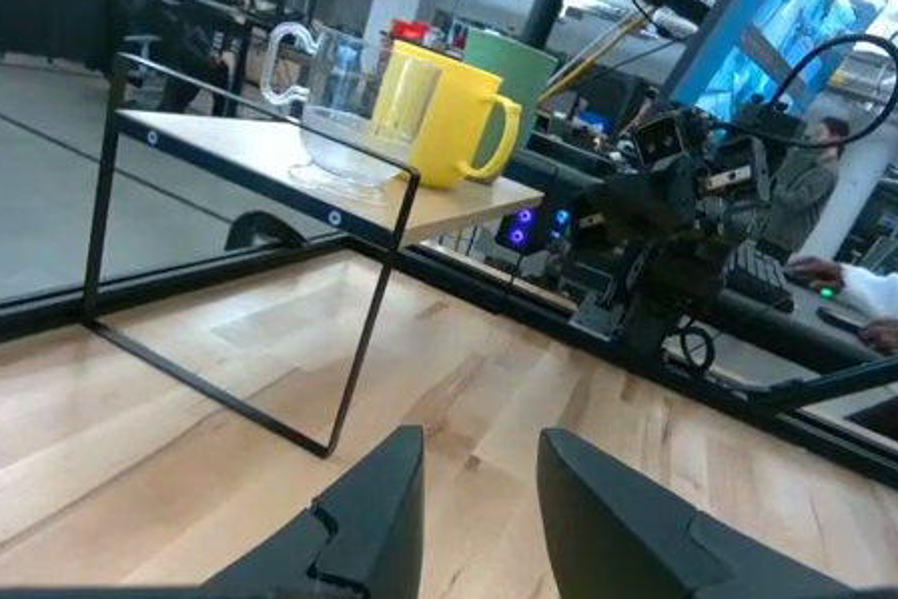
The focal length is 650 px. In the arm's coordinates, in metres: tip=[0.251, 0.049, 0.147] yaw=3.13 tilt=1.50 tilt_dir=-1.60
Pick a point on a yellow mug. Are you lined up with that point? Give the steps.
Yellow mug: pixel (443, 153)
Going straight down, the gripper lands: below the picture
Error right in the picture ~ 0.002 m
Error up in the picture ~ 0.395 m
Picture right, in the arm's axes = (cos(yaw), sin(yaw)) = (cos(3.13), sin(3.13)) = (-1.000, 0.012)
Picture up, in the arm's axes = (-sin(yaw), cos(yaw)) = (-0.012, -1.000)
Move = error right * picture right + error up * picture up = 0.002 * (-1.000, 0.012) + 0.395 * (-0.012, -1.000) = (-0.007, -0.395) m
Target = tip + move = (0.251, 0.049) + (-0.007, -0.395) = (0.244, -0.346) m
Distance to move = sqrt((-0.007)**2 + (-0.395)**2) = 0.395 m
Lined up (within 0.02 m)? 0.395 >= 0.02, so no
